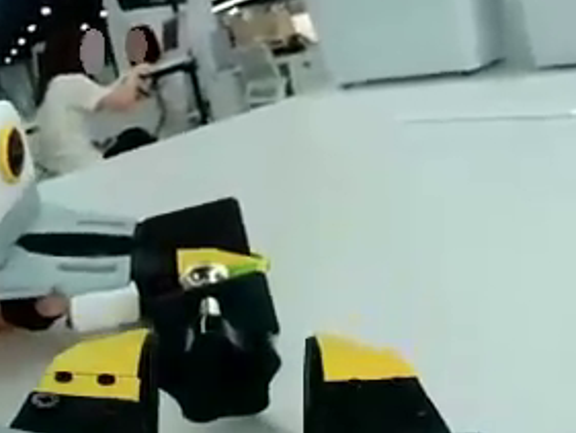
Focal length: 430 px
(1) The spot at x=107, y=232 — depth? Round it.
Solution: Its depth is about 22 cm.
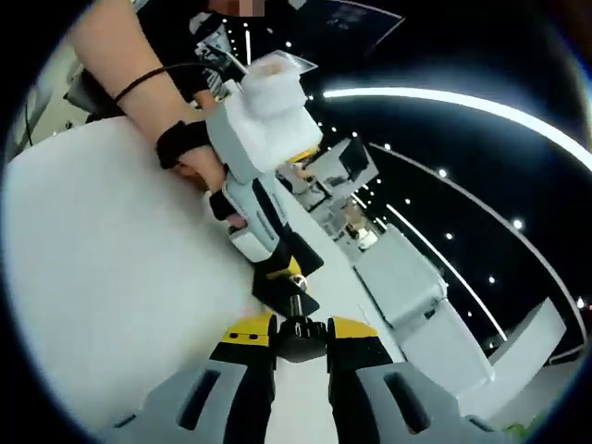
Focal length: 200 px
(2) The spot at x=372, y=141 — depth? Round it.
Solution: Its depth is about 446 cm.
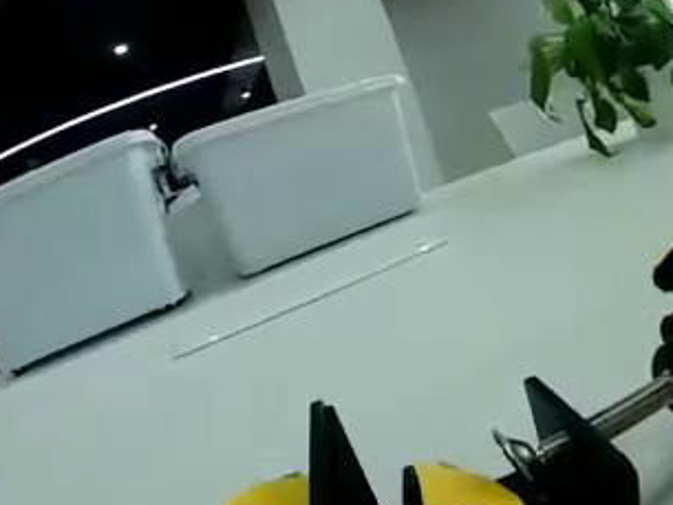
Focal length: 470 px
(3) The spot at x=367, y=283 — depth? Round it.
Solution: Its depth is about 44 cm.
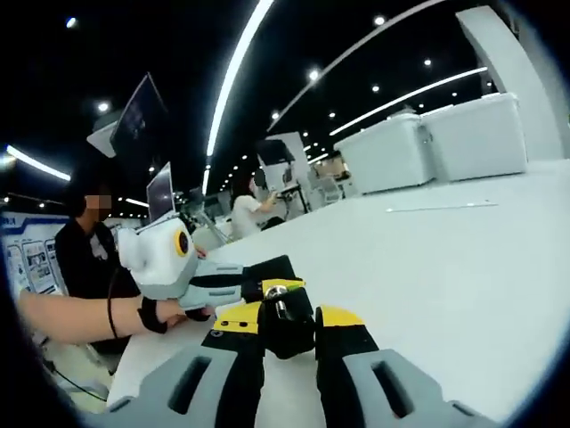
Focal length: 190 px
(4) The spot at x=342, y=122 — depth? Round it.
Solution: Its depth is about 477 cm.
